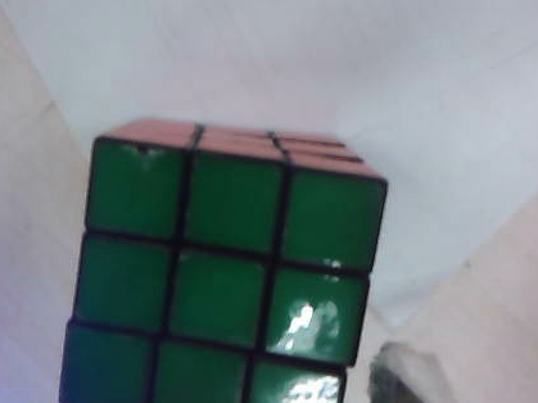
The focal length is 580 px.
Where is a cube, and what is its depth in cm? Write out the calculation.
Location: (225, 299)
Edges: (81, 252), (365, 304)
Apparent size = sqrt((365 - 81)^2 + (304 - 252)^2) = 289 px
True size: about 5.8 cm
Distance = focal length * true size / apparent size = 580 * 5.8 / 289 = 11.6 cm
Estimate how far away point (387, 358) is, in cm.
17.7
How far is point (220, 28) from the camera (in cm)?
16.8
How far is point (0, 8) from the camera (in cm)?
17.2
